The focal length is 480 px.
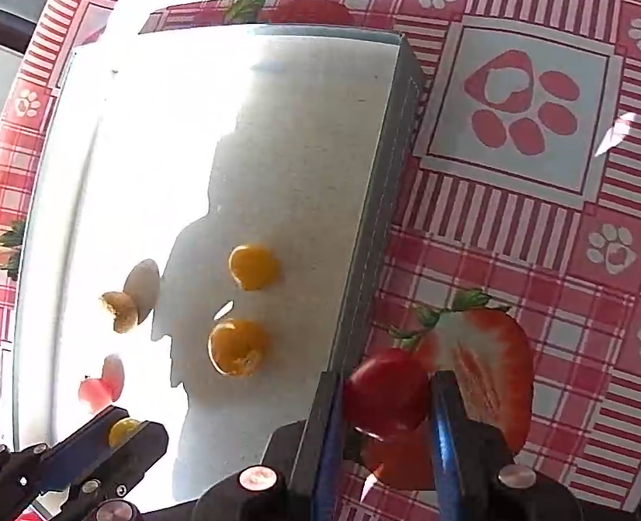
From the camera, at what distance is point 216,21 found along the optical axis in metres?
0.24

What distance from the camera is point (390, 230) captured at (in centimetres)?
19.0

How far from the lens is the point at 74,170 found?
0.882 ft

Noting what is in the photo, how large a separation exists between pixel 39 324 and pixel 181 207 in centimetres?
13.2

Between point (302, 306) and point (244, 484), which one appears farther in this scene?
point (302, 306)

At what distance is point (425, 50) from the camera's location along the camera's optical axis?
7.44 inches

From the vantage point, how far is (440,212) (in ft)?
0.59

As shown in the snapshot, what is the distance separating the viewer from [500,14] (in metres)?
0.17

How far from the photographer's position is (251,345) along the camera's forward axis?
19.2cm

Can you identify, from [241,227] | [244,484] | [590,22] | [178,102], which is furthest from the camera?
[178,102]

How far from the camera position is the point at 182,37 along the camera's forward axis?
205 millimetres

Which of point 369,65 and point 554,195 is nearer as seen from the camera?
point 554,195

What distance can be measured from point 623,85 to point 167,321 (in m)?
0.23

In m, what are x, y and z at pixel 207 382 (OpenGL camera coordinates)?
(-0.055, -0.058, -0.220)

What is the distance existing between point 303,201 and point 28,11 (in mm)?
1381

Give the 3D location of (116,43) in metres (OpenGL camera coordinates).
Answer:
(-0.115, 0.116, -0.225)

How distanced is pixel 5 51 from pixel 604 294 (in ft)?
4.84

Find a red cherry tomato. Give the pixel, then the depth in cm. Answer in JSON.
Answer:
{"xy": [386, 390], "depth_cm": 11.0}
